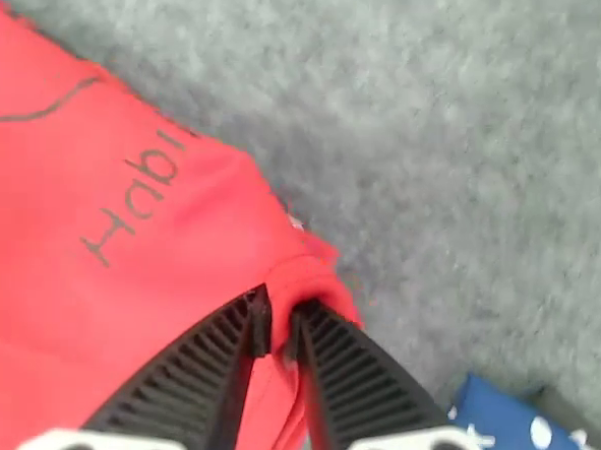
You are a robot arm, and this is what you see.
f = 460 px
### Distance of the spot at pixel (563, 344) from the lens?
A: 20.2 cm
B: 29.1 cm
A

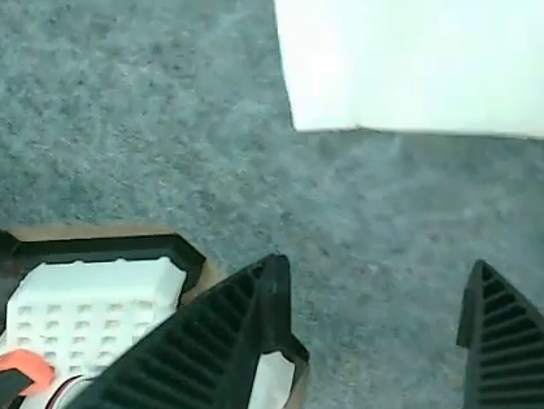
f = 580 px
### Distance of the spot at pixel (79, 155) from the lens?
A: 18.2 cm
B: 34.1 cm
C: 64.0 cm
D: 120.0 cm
A

